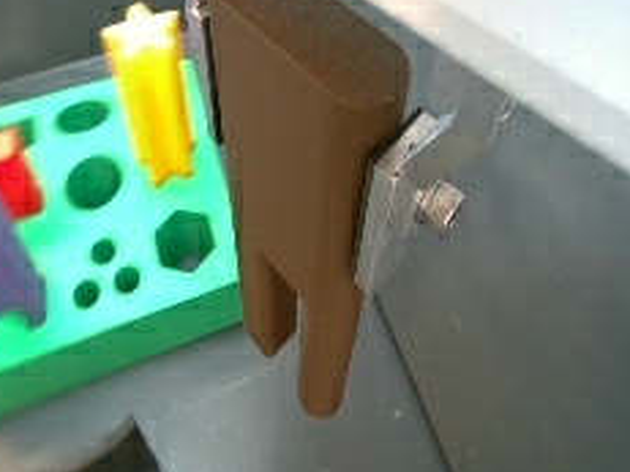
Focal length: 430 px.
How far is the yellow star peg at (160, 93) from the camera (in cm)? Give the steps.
True span ≈ 4.8 cm
Opposite edges: (122, 98), (184, 91)
Span in pixels = √((184 − 122)² + (98 − 91)²) = 62 px
Distance from the camera = focal length × true span / span in pixels = 430 × 4.8 / 62 = 33.3 cm
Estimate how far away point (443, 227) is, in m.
0.106
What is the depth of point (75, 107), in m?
0.434
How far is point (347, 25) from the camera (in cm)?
11.0
